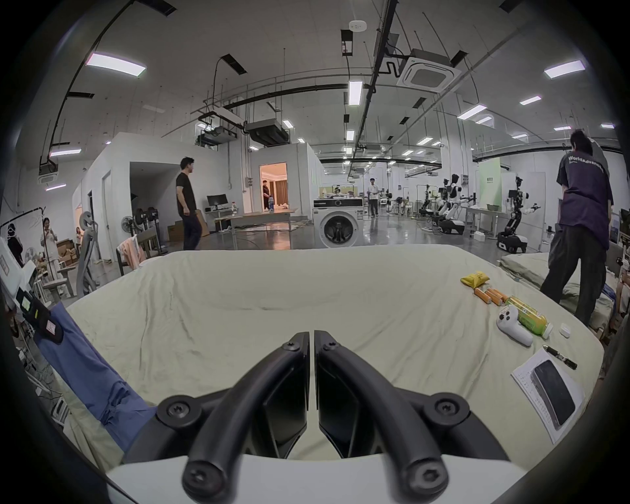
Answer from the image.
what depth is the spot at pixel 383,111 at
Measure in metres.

I'd estimate 6.635 metres.

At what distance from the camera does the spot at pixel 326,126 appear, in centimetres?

It's 751.0 centimetres away.

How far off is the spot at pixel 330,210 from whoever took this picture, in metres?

The depth is 2.107 metres.

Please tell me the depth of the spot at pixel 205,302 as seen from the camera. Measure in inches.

The camera is 20.0 inches from the spot at pixel 205,302.

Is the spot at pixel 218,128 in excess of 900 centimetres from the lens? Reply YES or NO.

NO

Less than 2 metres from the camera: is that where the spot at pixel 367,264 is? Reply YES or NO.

YES

